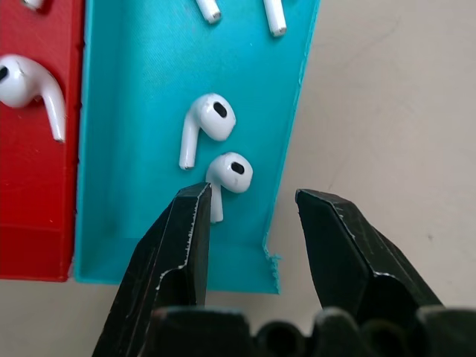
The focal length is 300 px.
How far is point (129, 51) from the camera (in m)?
0.11
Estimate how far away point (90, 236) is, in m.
0.10
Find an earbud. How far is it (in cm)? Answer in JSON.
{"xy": [25, 79], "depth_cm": 9.6}
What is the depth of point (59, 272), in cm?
9.9
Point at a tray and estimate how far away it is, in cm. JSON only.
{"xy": [154, 56], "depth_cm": 10.9}
